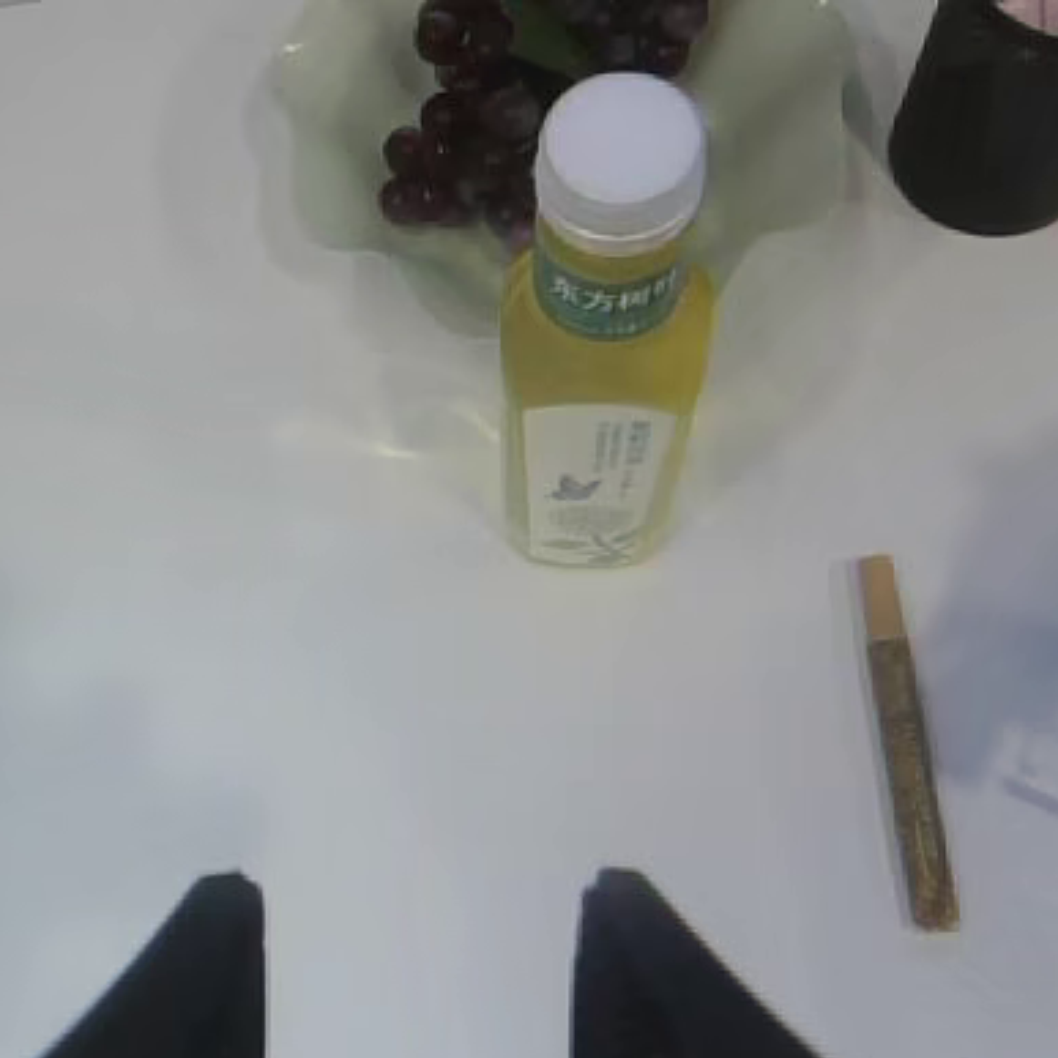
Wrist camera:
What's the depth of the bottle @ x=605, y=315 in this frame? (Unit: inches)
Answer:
14.0 in
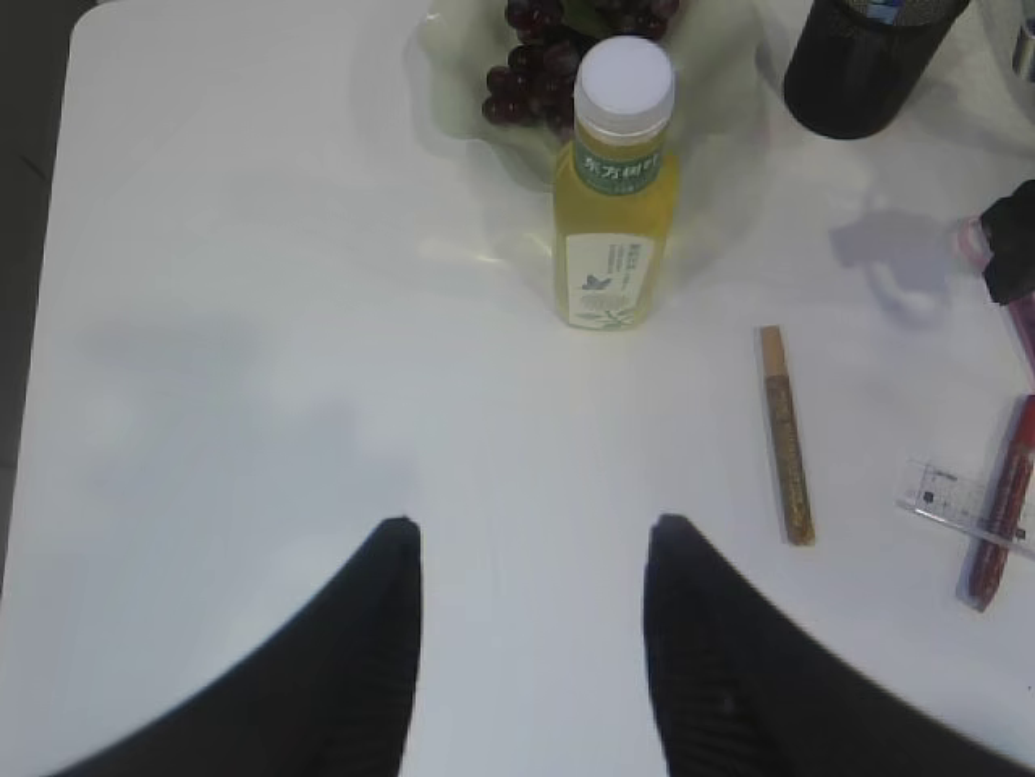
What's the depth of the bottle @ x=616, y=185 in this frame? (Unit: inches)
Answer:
14.1 in
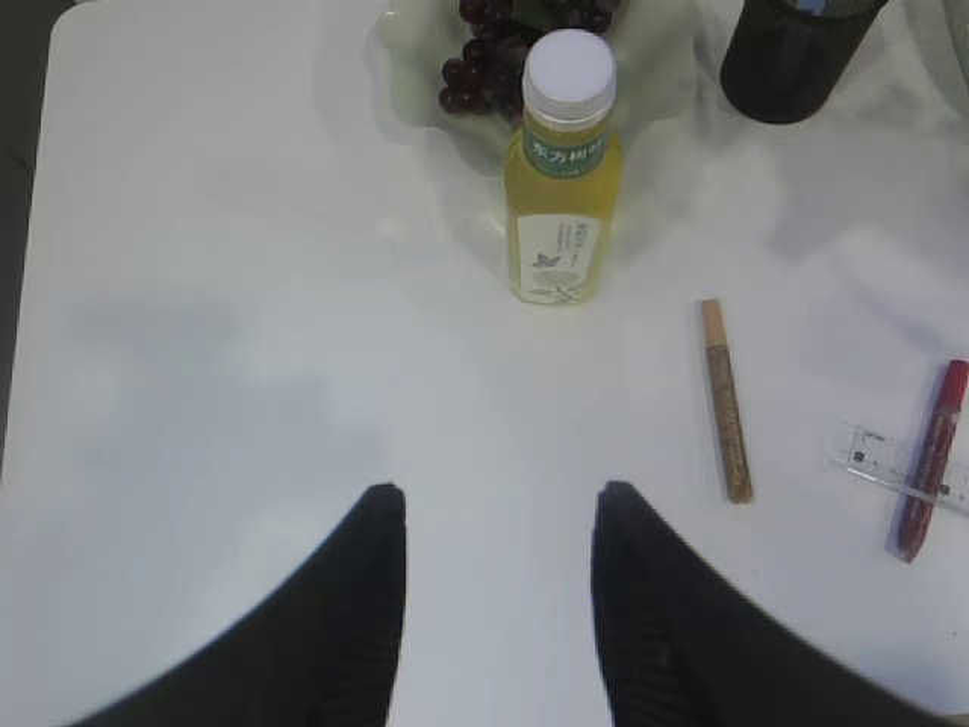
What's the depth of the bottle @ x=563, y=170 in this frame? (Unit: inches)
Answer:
14.1 in
